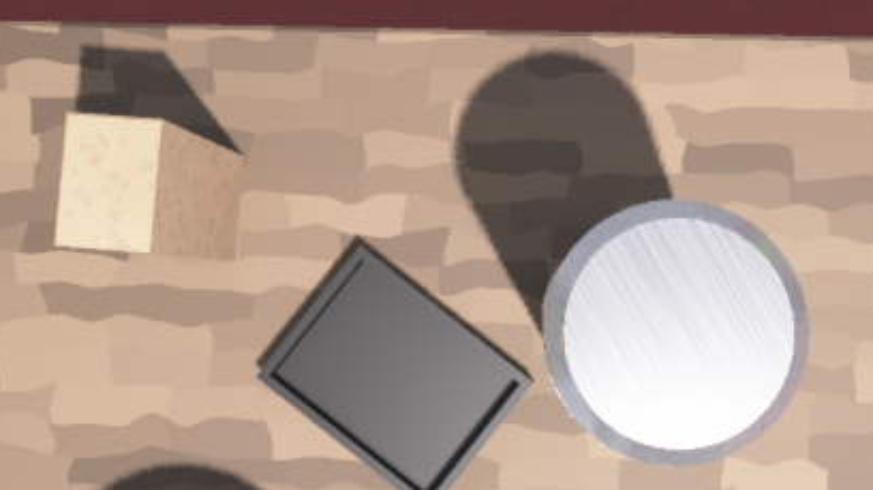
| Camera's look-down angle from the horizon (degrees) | 84 |
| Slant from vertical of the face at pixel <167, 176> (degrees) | 0 |
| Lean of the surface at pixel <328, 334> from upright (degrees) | 90 |
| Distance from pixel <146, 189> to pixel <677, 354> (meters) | 0.143 |
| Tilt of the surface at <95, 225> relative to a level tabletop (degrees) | 0 |
